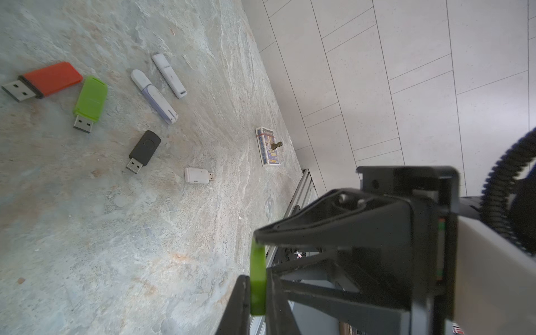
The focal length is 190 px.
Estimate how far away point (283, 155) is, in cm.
54.6
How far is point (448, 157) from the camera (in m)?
0.55
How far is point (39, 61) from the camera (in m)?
0.16
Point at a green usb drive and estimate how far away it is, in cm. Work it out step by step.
Position in the image: (258, 261)
Edges: (258, 243), (258, 316)
Apparent size = 316 - 243 = 73 px
Physical size ~ 3.6 cm
Depth = focal length * physical size / apparent size = 190 * 3.6 / 73 = 9.4 cm
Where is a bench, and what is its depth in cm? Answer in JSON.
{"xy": [130, 231], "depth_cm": 18.7}
